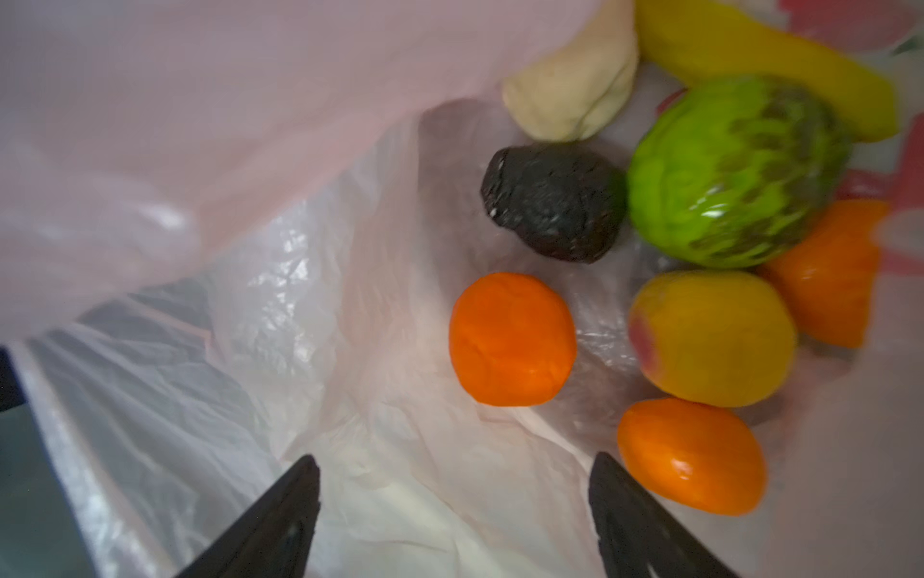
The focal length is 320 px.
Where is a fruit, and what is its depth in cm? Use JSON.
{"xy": [511, 340], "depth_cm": 16.4}
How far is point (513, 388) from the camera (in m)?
0.165
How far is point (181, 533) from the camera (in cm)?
32.4
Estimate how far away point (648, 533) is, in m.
0.068
